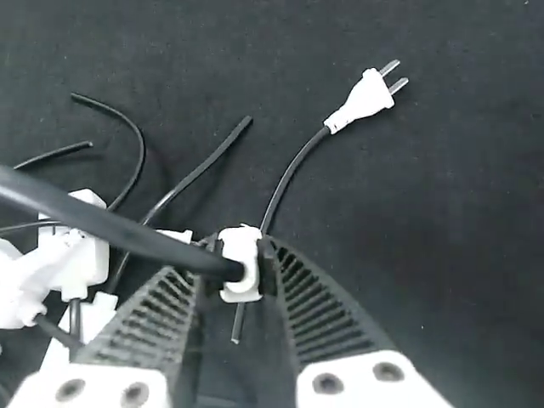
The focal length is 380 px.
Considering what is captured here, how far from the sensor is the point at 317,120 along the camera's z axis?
0.231m

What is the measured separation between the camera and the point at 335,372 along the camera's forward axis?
0.076 metres

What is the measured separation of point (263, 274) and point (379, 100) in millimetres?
146

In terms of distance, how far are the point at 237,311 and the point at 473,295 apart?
121 mm

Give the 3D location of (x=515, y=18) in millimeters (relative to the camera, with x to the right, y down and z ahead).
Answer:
(154, -112, 239)

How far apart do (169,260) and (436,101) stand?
0.638 ft

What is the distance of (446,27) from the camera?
0.790 feet

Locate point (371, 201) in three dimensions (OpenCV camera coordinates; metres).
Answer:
(0.058, 0.002, 0.215)

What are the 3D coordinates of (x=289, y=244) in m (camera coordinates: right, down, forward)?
(0.012, 0.025, 0.212)

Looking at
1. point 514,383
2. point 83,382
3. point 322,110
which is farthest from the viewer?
point 322,110

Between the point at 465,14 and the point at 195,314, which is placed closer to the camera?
the point at 195,314

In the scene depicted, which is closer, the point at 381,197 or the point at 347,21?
the point at 381,197

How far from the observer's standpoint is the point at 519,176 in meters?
0.213

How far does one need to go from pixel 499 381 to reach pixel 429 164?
11.4cm

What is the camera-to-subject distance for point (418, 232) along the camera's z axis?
0.209 metres

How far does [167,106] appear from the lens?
0.241 meters

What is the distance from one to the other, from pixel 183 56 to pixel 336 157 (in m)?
0.119

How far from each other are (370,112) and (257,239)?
13.1 centimetres

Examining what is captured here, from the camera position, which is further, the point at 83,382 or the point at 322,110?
the point at 322,110

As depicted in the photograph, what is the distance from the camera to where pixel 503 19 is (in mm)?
239

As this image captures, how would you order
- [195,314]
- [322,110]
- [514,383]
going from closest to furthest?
[195,314]
[514,383]
[322,110]

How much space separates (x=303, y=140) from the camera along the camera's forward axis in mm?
228

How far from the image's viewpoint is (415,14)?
0.804 ft
